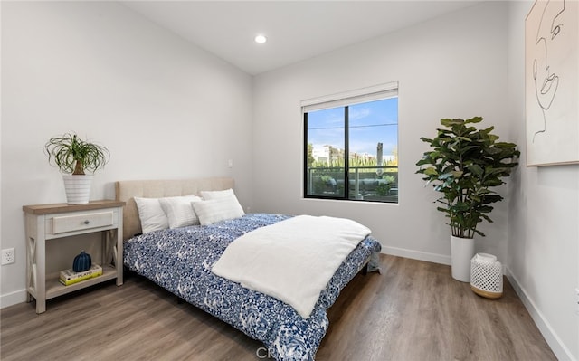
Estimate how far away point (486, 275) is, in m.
2.01
